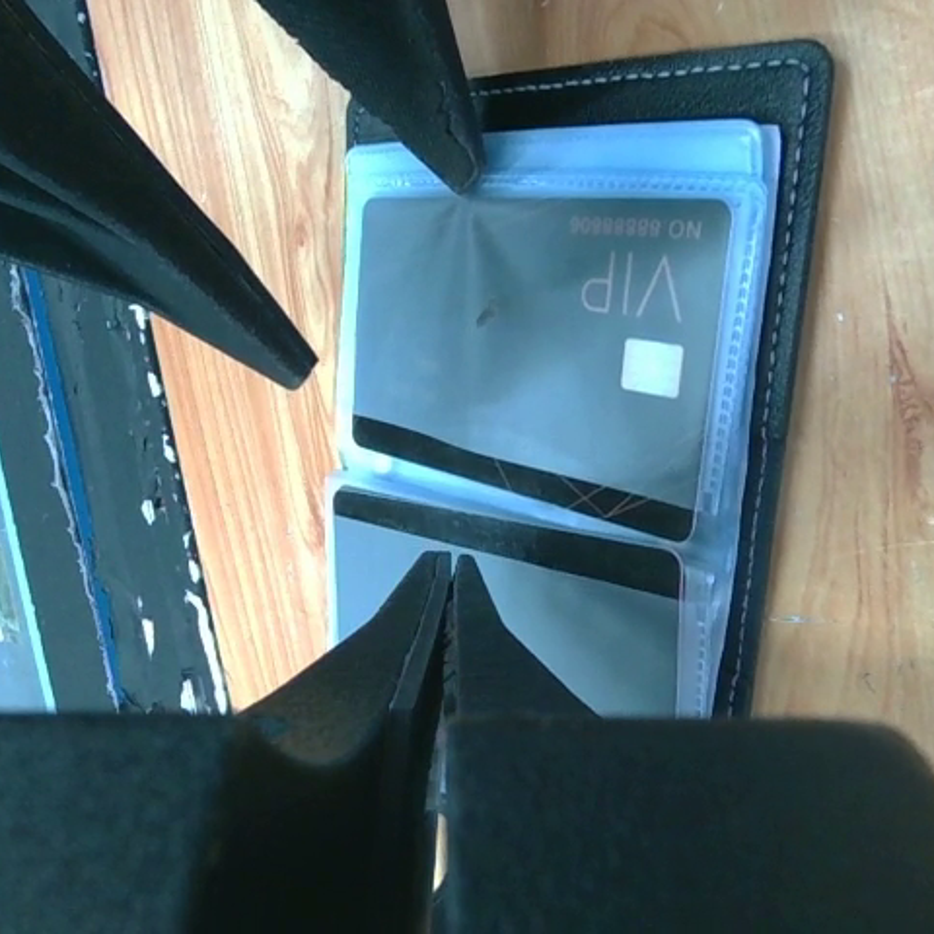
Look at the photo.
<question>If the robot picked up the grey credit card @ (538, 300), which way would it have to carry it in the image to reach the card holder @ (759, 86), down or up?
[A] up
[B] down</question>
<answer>[A]</answer>
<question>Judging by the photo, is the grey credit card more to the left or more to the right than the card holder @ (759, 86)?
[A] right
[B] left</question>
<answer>[B]</answer>
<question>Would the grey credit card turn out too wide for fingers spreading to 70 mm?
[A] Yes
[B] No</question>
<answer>[B]</answer>
